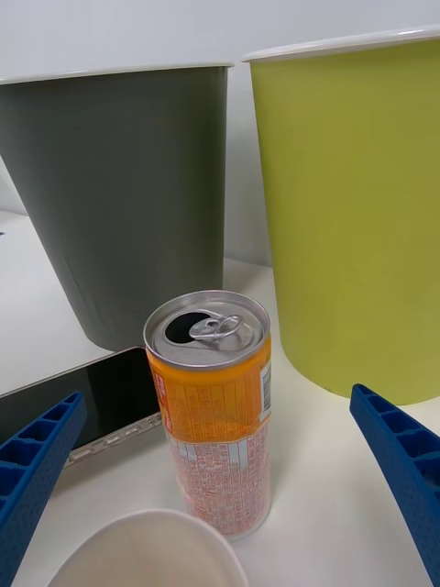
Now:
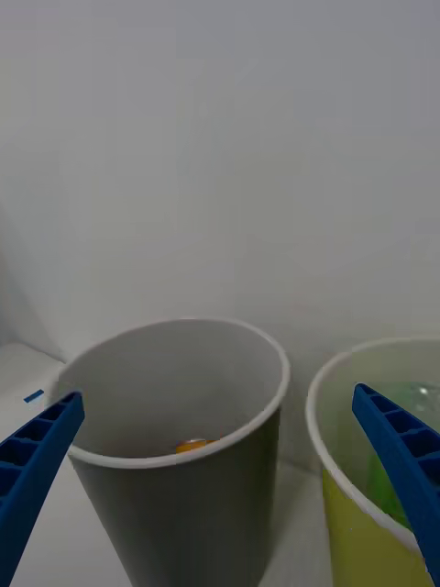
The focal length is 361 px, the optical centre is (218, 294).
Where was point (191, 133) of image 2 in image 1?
out of view
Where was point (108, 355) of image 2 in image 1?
hidden
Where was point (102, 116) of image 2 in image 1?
out of view
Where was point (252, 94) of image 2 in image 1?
out of view
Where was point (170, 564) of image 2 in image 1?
[113, 267]
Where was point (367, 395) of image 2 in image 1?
on the gripper
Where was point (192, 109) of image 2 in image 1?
out of view
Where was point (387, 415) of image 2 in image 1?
on the gripper
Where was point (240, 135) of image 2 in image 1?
out of view
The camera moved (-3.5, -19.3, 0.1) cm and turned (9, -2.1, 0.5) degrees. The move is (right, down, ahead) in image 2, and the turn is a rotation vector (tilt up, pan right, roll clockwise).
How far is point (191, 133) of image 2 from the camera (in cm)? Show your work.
Same point in image 1: out of view, so can't triangulate
Estimated depth ≈ 37.4 cm
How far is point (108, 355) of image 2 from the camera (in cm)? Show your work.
Same point in image 1: hidden, so can't triangulate
Estimated depth ≈ 37.5 cm
